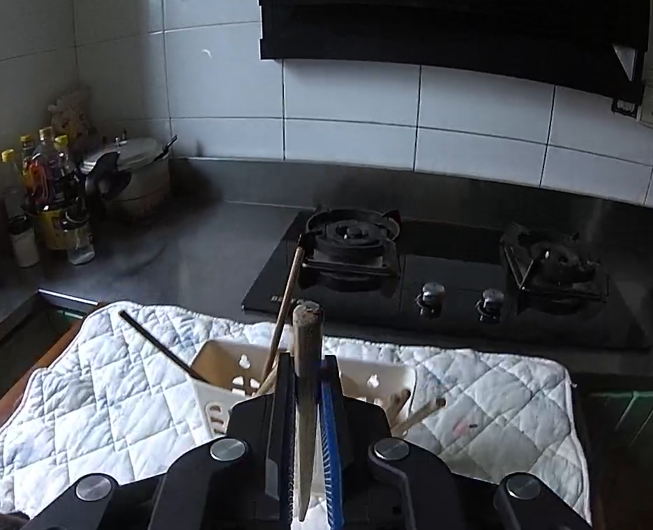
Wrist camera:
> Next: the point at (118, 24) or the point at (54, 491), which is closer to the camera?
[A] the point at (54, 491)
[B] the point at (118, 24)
A
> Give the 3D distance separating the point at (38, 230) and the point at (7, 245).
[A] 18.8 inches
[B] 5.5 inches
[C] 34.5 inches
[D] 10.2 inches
B
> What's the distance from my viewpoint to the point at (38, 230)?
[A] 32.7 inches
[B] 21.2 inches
A
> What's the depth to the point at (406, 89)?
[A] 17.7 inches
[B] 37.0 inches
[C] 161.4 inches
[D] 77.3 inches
B
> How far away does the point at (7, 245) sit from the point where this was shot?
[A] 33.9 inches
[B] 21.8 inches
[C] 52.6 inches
A
